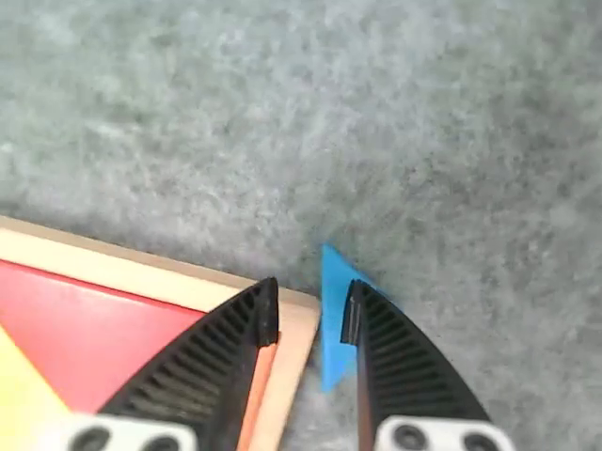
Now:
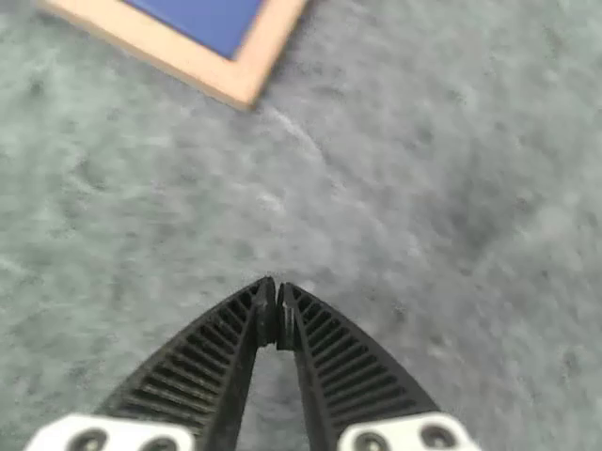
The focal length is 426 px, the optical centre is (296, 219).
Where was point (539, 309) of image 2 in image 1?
out of view
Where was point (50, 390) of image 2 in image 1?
out of view
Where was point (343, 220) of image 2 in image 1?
out of view
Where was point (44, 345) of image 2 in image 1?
out of view
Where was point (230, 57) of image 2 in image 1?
out of view
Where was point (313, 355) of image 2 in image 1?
on the gripper
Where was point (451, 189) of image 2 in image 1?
out of view
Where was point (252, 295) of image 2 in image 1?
on the gripper
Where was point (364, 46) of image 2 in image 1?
out of view
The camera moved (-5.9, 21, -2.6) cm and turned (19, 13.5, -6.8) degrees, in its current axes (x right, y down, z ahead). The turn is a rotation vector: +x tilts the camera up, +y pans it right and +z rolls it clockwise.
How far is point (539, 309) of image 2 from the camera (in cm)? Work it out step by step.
Match in image 1: out of view, so can't triangulate
Estimated depth ≈ 14.9 cm
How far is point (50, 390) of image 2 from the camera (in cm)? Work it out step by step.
Match in image 1: out of view, so can't triangulate
Estimated depth ≈ 11.8 cm
